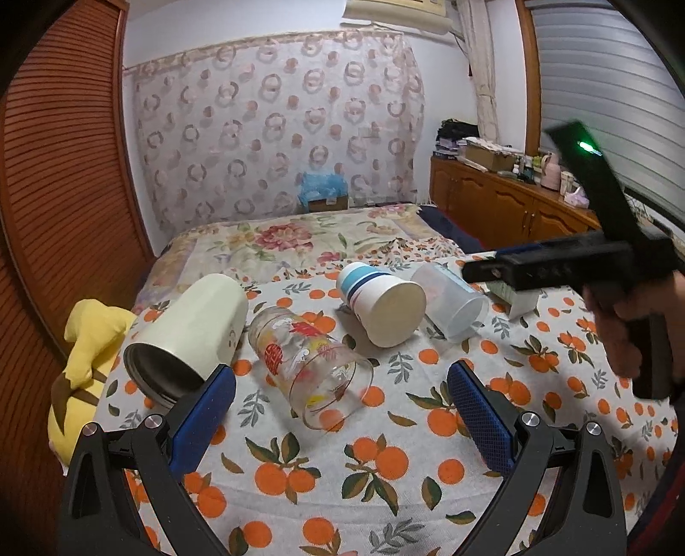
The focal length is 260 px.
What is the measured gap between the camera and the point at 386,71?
1515 mm

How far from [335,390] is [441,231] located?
1.16 meters

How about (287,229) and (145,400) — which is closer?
(145,400)

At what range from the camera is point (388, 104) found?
168.1 centimetres

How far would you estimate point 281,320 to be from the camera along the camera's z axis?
0.22 meters

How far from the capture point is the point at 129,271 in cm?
83.5

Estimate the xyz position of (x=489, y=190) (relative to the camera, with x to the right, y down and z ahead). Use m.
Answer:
(0.982, -0.671, 1.459)

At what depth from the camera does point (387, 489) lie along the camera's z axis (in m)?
0.14

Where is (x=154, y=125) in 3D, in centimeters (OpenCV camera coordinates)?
(-143.1, -126.5, 132.2)

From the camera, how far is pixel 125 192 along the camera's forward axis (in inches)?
31.46

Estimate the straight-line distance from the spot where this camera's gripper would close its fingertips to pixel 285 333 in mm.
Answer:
82

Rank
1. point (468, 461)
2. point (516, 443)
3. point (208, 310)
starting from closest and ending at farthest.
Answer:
point (516, 443) < point (468, 461) < point (208, 310)

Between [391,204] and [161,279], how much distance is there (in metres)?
1.82

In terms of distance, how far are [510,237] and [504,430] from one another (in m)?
1.69

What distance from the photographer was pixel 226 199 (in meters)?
1.85

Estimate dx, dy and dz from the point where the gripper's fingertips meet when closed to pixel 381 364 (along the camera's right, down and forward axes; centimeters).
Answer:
(3.7, 3.5, 11.3)

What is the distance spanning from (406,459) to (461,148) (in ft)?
7.04

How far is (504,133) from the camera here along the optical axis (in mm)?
1546

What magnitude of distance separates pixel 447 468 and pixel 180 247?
4.206 feet

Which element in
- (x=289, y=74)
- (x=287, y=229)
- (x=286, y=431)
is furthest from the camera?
(x=289, y=74)

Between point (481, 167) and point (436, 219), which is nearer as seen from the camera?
point (436, 219)

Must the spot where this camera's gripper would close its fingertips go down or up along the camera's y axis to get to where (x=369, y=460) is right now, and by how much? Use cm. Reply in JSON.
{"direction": "down", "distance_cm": 9.0}

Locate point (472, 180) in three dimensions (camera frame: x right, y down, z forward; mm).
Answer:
(940, -798, 1608)

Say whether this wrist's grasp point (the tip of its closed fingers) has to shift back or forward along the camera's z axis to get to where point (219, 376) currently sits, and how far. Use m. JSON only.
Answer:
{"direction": "back", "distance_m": 0.033}

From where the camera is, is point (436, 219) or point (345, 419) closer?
point (345, 419)

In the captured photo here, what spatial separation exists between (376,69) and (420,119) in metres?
0.56

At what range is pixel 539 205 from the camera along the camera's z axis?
1.10 meters
